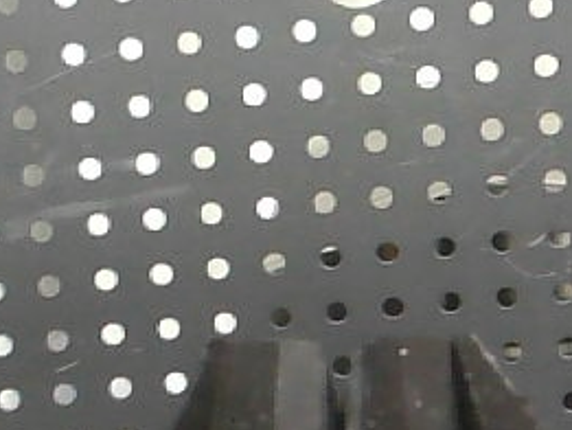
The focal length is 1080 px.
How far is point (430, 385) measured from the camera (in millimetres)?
105

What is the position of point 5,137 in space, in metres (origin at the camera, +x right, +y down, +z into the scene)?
(-0.077, -0.021, 0.301)

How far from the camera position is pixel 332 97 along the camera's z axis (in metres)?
0.29

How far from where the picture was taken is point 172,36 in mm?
291

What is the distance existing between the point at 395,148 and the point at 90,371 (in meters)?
0.11

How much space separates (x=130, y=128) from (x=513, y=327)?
11.9 centimetres

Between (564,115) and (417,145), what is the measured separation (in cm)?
4.0

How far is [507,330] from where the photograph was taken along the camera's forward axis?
0.986 feet

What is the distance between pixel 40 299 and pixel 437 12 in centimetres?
13.5

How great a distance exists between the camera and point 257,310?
0.30 metres

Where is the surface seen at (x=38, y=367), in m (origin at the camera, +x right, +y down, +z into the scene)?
(-0.069, 0.042, 0.314)

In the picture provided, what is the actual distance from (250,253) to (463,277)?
59mm

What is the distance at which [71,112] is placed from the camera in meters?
0.30

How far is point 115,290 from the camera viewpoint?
12.10 inches

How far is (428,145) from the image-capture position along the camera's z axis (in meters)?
0.29

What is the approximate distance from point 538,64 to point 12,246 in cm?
15.3

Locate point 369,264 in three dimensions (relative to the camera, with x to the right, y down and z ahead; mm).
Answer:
(23, 14, 300)

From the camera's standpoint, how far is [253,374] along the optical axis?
105 mm
